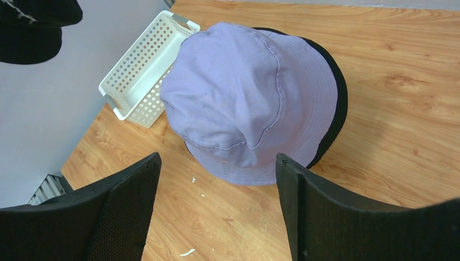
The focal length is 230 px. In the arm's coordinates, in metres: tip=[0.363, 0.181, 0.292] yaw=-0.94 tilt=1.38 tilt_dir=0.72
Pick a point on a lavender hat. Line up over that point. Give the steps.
Lavender hat: pixel (253, 95)
Where the gripper would land: (299, 216)
Error right in the picture ~ 0.010 m, ignoring height (the point only appears left of the landing spot because of the viewpoint)
Error up in the picture ~ 0.078 m
Picture right, in the arm's axes = (cos(yaw), sin(yaw)) = (cos(-0.94), sin(-0.94)) = (0.590, -0.808)
Picture up, in the arm's axes = (-sin(yaw), cos(yaw)) = (0.808, 0.590)
Move = error right * picture right + error up * picture up = 0.010 * (0.590, -0.808) + 0.078 * (0.808, 0.590) = (0.069, 0.038) m
Target = tip + move = (0.363, 0.181) + (0.069, 0.038) = (0.432, 0.219) m
Distance to move = sqrt(0.069**2 + 0.038**2) = 0.079 m
Lined up to begin with (within 0.02 m)? 0.079 >= 0.02, so no
